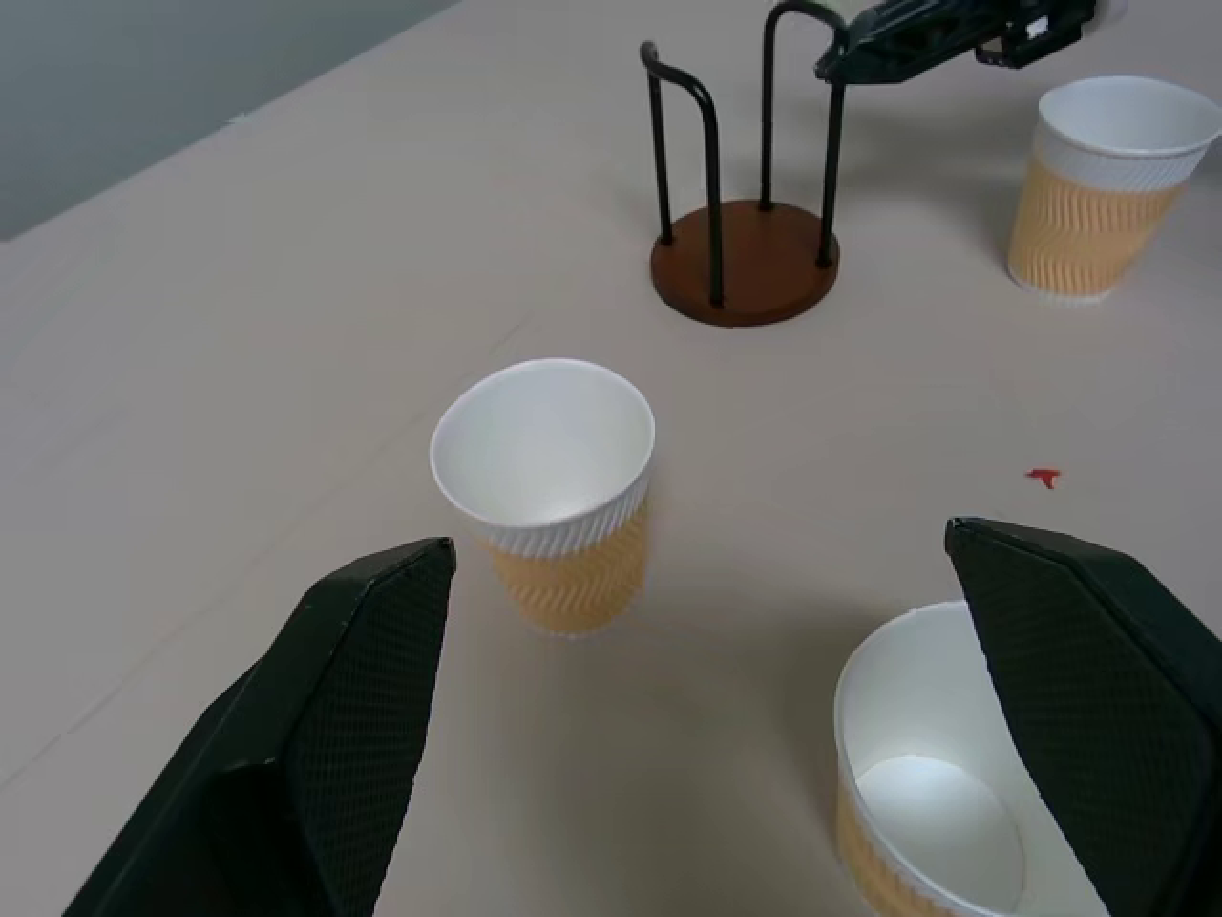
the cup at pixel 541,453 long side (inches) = 3.6
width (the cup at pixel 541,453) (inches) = 2.4
